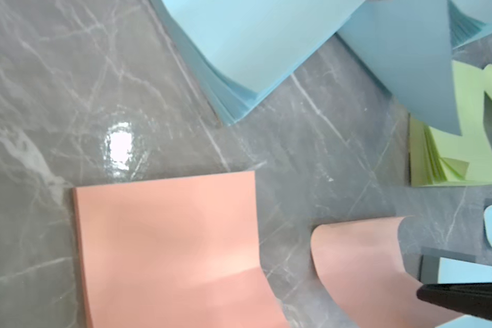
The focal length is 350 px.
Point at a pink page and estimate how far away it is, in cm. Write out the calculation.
Location: (187, 323)
Opposite edges: (86, 310), (270, 287)
Size in pixels = √((270 − 86)² + (310 − 287)²) = 185 px
Real size ≈ 7.7 cm
Depth = focal length × real size ÷ size in pixels = 350 × 7.7 ÷ 185 = 14.6 cm
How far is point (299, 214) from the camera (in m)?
0.178
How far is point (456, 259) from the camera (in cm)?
23.7
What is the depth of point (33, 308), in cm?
12.0
